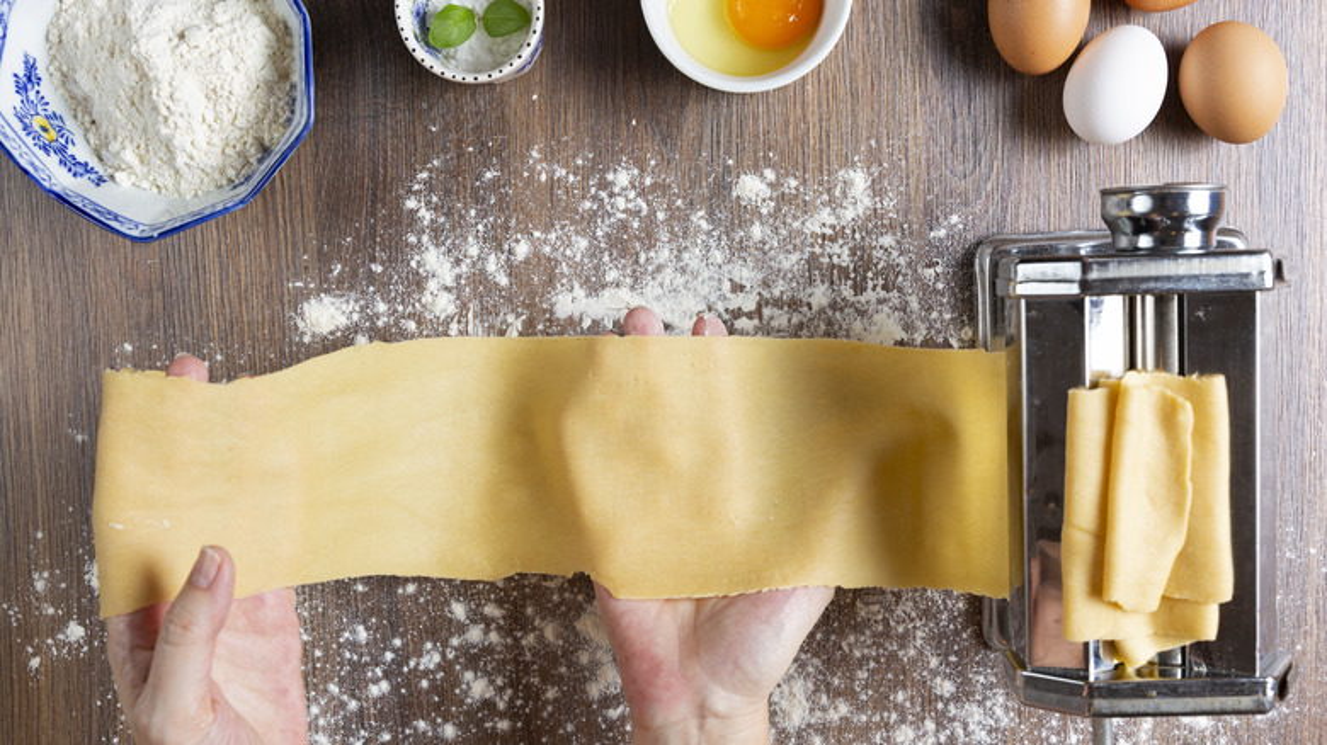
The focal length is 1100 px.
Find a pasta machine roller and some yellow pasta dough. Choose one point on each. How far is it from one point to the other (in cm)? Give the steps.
Pasta machine roller: pixel (1099, 337), depth ≈ 45.3 cm
Yellow pasta dough: pixel (563, 466), depth ≈ 53.6 cm
Gap across the image ≈ 23.7 cm
Depth gap = 53.6 - 45.3 = 8.3 cm
Straight-line distance = √(gap across the image² + depth gap²) = √(23.7² + 8.3²) = 25.1 cm
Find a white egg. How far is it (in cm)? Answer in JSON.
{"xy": [1116, 85], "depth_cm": 51.2}
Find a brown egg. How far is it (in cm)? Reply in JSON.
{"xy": [1234, 82], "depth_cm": 50.8}
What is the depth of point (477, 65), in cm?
53.2
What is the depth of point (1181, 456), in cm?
43.6
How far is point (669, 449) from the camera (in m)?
0.531
